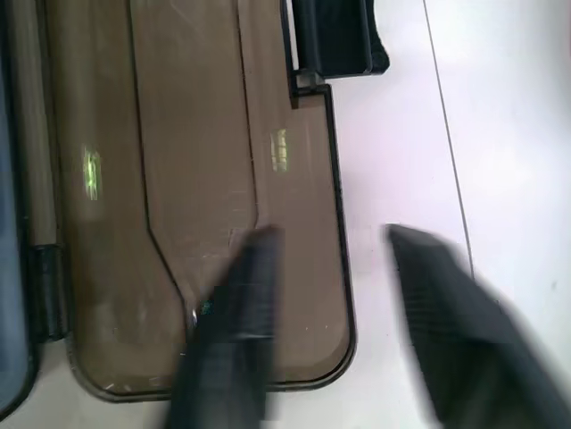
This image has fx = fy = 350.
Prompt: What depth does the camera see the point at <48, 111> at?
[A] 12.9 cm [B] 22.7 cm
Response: [A]

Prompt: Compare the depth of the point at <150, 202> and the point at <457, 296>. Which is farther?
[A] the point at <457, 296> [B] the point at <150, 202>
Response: [B]

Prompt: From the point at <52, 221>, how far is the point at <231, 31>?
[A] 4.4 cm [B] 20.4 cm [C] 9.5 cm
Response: [C]

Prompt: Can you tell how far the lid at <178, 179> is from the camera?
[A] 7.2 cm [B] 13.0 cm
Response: [B]

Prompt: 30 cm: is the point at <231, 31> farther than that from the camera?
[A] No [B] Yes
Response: [A]

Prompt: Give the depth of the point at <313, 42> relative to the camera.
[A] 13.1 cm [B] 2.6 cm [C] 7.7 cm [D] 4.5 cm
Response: [A]

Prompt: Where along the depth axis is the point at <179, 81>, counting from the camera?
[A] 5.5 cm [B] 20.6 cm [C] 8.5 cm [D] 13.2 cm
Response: [D]

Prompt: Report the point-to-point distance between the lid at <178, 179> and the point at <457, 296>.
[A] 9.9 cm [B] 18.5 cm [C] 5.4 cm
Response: [A]

